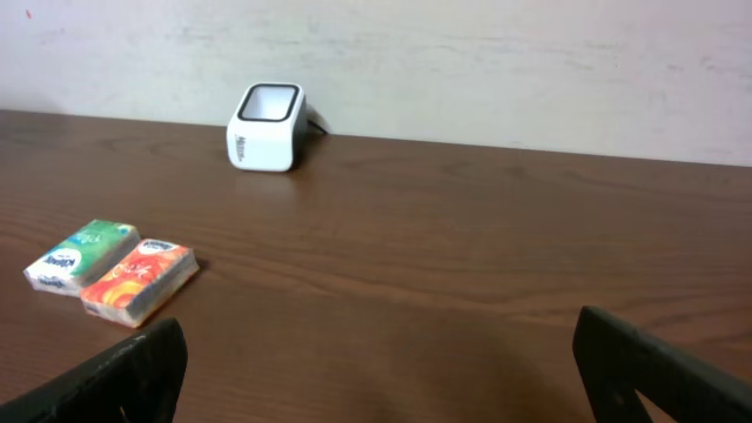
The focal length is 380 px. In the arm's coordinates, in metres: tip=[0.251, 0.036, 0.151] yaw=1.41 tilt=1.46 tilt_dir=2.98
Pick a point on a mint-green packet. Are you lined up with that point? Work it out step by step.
Mint-green packet: pixel (85, 256)
Going straight down, the gripper lands: below the image
Gap right in the image ~ -0.241 m
Gap up in the image ~ 0.187 m
Image right, in the arm's axes = (cos(yaw), sin(yaw)) = (cos(1.41), sin(1.41)) = (0.160, 0.987)
Image up, in the arm's axes = (-sin(yaw), cos(yaw)) = (-0.987, 0.160)
Move = gap right * image right + gap up * image up = -0.241 * (0.160, 0.987) + 0.187 * (-0.987, 0.160) = (-0.223, -0.208) m
New position = tip + move = (0.251, 0.036) + (-0.223, -0.208) = (0.028, -0.172) m
Distance to move = sqrt((-0.223)**2 + (-0.208)**2) = 0.305 m
Lined up (within 0.02 m)? 0.305 >= 0.02, so no
